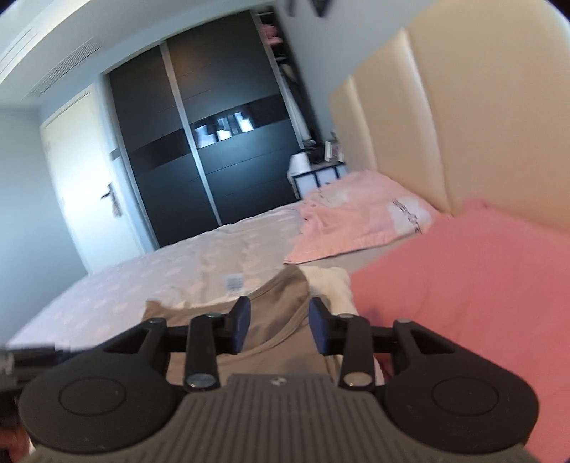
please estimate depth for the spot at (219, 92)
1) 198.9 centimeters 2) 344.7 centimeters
1

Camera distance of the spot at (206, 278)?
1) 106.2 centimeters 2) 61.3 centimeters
2

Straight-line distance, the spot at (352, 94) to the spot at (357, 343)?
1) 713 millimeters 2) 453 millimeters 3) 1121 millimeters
3

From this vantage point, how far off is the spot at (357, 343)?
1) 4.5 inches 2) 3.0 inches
2

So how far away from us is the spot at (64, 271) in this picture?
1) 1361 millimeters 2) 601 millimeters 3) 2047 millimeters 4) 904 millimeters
3

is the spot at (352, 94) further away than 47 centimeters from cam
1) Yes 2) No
1

